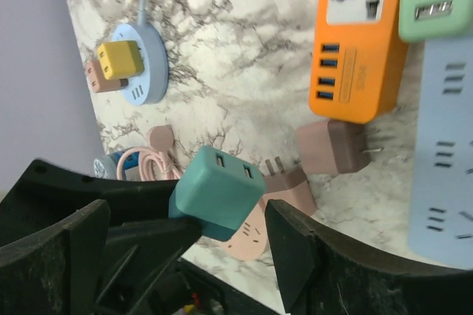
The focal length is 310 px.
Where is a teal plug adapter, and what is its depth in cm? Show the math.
Pixel: (219, 190)
Opposite edges: (182, 176), (250, 212)
Apparent size = sqrt((250 - 182)^2 + (212 - 176)^2) = 77 px
Actual size: about 4.2 cm
Depth = focal length * actual size / apparent size = 310 * 4.2 / 77 = 16.9 cm
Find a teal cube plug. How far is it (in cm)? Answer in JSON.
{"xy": [433, 16], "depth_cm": 12.3}
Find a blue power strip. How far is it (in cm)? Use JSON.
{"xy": [453, 214], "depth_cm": 17.8}
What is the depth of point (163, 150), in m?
0.429
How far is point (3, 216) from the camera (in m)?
0.179
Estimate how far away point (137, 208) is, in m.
0.203
